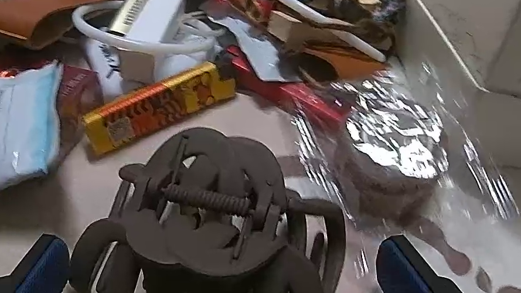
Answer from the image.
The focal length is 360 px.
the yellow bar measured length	7.1 centimetres.
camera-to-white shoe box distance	9.9 centimetres.
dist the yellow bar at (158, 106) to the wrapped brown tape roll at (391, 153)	10.1 centimetres.
